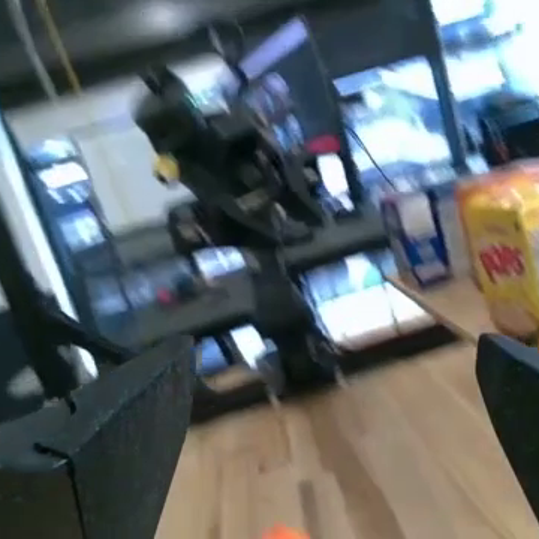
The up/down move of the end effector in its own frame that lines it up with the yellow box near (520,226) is 3.9 cm down.
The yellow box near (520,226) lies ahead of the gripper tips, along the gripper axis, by 24.8 cm.
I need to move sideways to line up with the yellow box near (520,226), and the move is 15.3 cm right.
